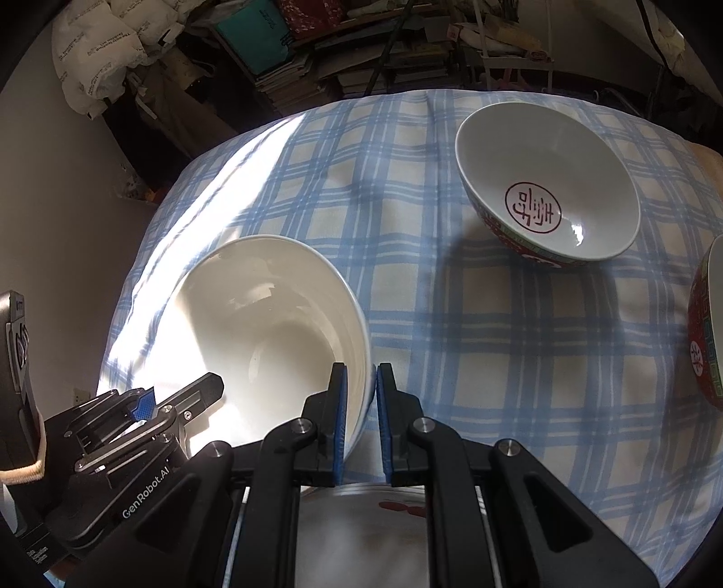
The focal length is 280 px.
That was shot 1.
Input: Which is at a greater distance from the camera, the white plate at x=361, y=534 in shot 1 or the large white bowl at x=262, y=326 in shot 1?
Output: The large white bowl is deeper.
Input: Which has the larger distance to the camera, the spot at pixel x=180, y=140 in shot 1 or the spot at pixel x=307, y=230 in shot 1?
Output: The spot at pixel x=180, y=140 in shot 1 is more distant.
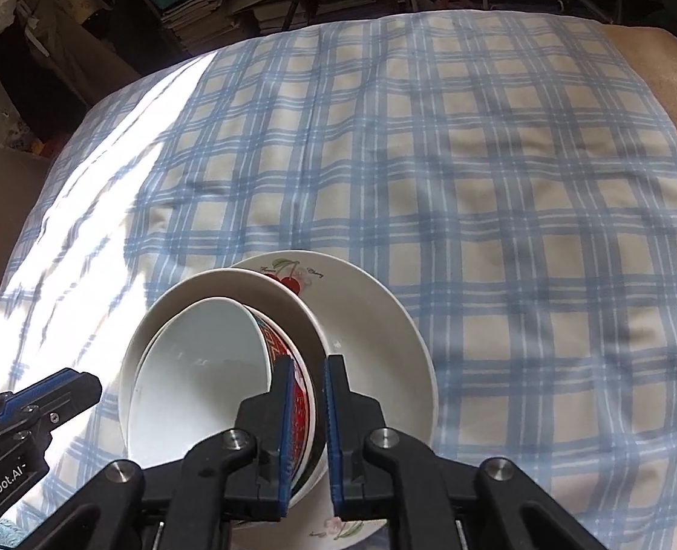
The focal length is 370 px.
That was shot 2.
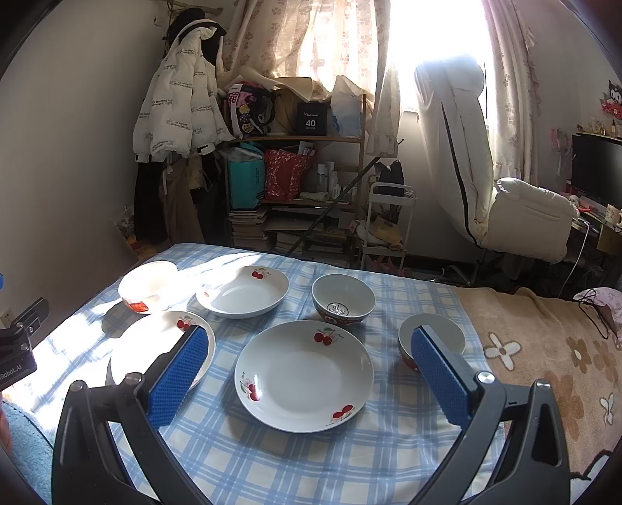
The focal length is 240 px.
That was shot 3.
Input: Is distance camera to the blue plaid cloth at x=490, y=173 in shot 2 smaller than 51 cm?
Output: yes
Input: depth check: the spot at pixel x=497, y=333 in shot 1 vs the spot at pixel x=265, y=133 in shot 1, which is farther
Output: Looks like the spot at pixel x=265, y=133 in shot 1.
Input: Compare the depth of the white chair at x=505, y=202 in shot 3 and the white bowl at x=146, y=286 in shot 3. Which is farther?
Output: The white chair is the more distant one.
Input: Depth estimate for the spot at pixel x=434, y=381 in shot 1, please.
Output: 14.3 cm or so.
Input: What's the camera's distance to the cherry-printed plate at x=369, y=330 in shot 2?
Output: It's roughly 21.3 cm from the lens.
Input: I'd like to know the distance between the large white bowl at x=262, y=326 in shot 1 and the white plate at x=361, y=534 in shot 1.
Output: Around 15.3 cm.
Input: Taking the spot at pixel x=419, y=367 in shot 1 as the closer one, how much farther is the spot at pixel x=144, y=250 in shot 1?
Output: Around 20.7 cm, I think.
